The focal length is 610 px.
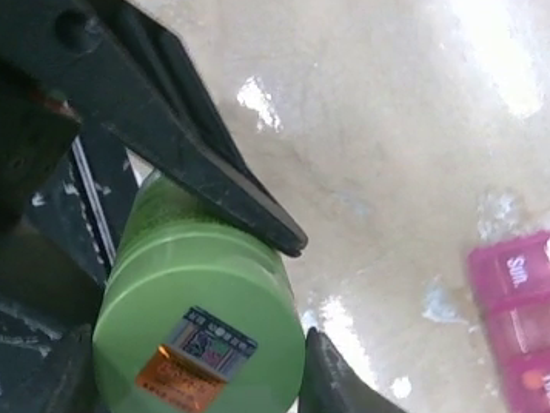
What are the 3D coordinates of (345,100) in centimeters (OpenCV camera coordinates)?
(3.8, -5.7, 34.6)

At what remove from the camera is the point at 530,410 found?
0.280 meters

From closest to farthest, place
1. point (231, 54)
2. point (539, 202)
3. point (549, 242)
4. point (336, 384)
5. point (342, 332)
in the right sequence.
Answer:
1. point (336, 384)
2. point (549, 242)
3. point (539, 202)
4. point (342, 332)
5. point (231, 54)

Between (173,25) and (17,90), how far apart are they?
0.243 meters

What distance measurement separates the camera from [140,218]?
0.168 meters

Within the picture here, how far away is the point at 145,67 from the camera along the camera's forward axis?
0.520 feet

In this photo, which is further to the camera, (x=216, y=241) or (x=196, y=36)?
(x=196, y=36)

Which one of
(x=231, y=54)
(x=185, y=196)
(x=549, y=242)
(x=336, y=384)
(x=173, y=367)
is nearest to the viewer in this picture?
(x=336, y=384)

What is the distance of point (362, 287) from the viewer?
1.085 ft

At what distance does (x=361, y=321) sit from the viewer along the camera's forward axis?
0.329m

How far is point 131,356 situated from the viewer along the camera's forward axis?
0.423 ft

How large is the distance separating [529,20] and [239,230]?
9.17 inches

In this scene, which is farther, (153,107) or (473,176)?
(473,176)

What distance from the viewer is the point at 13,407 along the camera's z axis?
0.287ft

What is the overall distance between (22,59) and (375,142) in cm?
24.1

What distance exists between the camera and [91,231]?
1.281 ft

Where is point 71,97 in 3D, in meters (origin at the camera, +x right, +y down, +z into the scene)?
(-0.044, -0.023, 0.128)

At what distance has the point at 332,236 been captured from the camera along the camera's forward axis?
0.340 metres

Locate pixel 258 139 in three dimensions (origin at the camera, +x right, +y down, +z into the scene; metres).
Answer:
(-0.011, -0.038, 0.360)

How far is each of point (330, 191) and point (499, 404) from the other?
0.139m

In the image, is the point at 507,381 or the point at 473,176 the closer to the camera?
the point at 507,381

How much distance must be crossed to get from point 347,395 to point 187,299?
4.2cm

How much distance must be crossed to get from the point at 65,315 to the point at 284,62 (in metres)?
0.240
